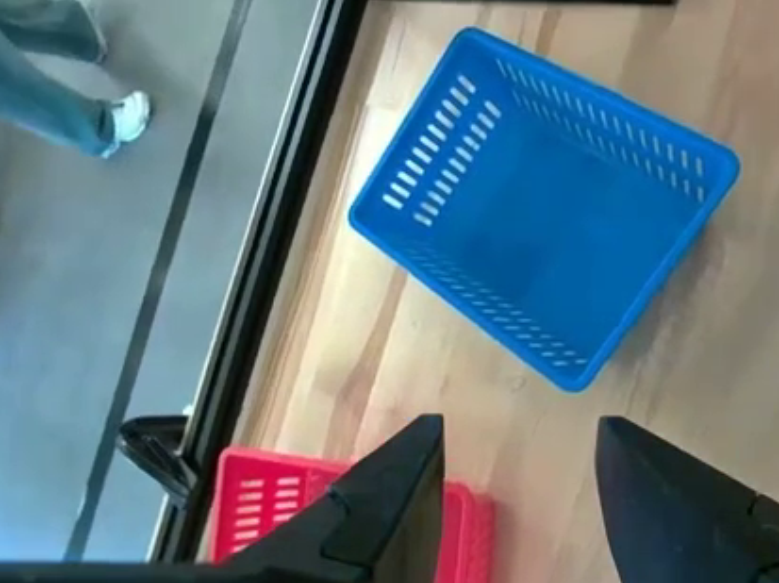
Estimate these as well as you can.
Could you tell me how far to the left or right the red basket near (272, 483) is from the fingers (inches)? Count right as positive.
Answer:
-5.0
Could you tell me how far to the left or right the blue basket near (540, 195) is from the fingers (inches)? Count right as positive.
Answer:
0.9
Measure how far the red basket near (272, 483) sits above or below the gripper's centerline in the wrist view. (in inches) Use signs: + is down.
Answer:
5.5
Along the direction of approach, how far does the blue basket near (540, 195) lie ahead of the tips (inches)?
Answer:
9.3
